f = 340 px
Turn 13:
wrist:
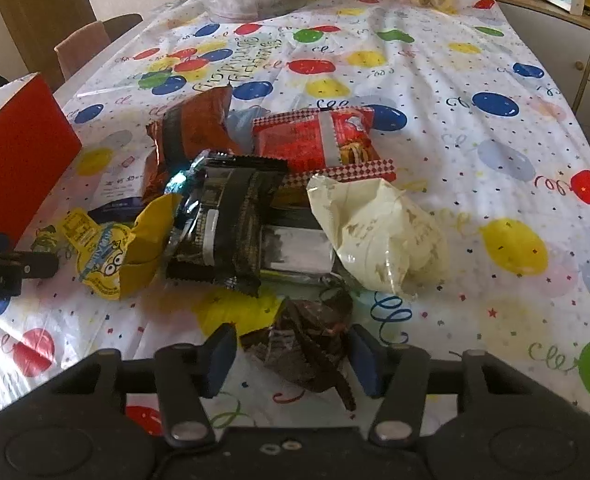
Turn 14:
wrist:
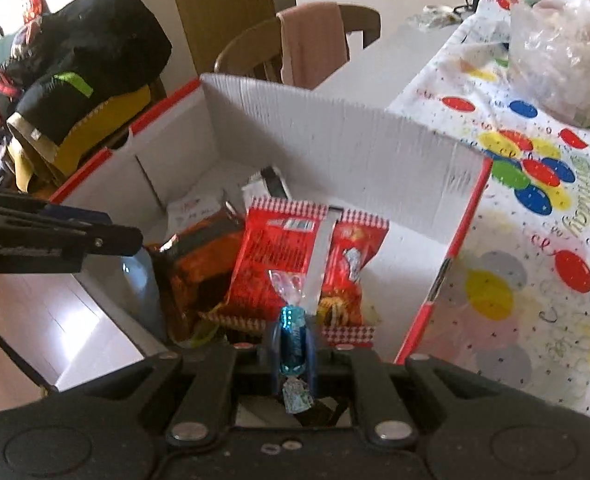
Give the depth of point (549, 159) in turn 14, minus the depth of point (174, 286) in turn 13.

0.126 meters.

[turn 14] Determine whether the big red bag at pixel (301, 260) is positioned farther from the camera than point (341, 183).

No.

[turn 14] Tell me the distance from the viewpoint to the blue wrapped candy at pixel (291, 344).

0.122 meters.

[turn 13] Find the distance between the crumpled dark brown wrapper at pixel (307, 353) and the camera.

0.133 meters.

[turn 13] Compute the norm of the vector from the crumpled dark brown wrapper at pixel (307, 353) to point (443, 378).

0.063 meters.

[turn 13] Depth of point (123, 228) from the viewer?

0.216 meters.

